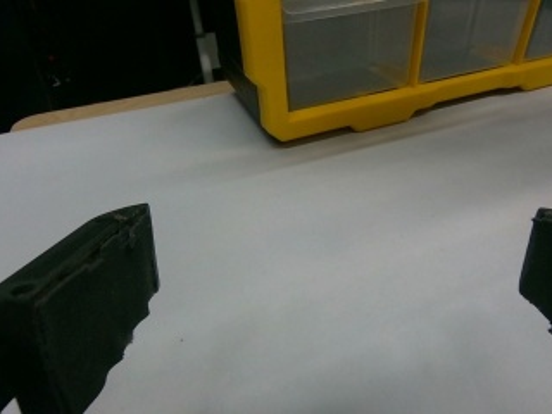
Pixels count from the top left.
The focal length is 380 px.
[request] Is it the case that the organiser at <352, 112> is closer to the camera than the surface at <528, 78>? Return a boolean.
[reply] true
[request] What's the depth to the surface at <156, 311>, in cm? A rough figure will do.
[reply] 18
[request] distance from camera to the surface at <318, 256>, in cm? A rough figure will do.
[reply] 20
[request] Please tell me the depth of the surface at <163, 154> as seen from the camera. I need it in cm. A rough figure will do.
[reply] 31
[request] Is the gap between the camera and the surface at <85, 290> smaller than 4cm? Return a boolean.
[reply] false
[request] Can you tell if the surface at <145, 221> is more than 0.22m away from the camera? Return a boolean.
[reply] false
